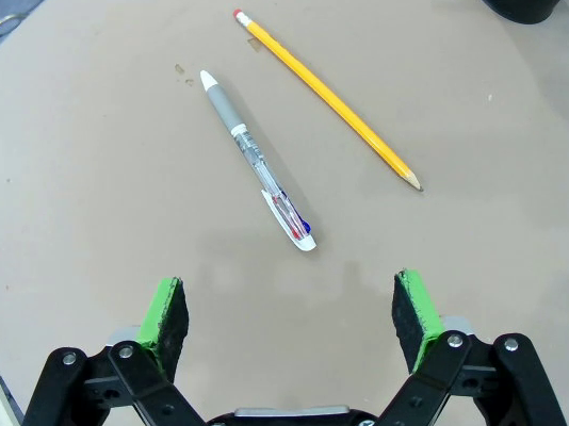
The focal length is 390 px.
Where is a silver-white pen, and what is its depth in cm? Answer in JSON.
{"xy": [254, 156], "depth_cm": 24.6}
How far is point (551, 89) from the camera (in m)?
0.227
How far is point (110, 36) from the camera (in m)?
0.284
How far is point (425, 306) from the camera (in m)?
0.113
